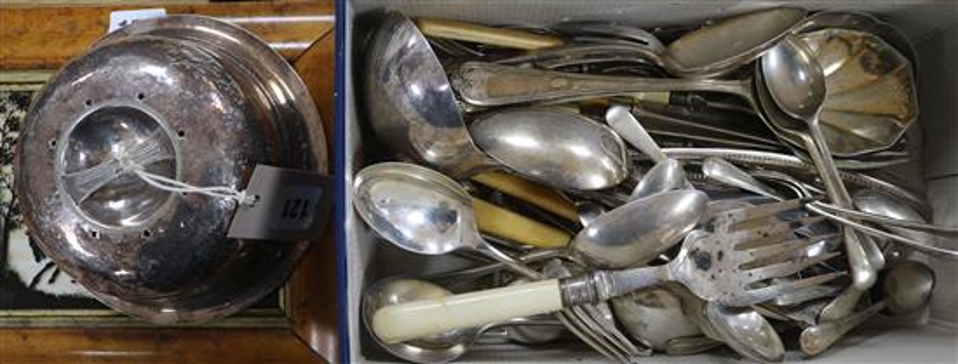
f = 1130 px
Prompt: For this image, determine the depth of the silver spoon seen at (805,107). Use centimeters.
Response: About 60.6 centimeters.

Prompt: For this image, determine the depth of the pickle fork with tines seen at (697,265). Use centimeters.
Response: About 56.6 centimeters.

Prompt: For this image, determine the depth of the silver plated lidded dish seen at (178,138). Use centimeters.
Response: About 57.3 centimeters.

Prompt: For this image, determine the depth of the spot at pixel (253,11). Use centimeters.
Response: About 70.2 centimeters.

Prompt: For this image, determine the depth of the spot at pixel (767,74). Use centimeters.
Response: About 60.5 centimeters.

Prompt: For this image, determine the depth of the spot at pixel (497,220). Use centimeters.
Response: About 60.6 centimeters.

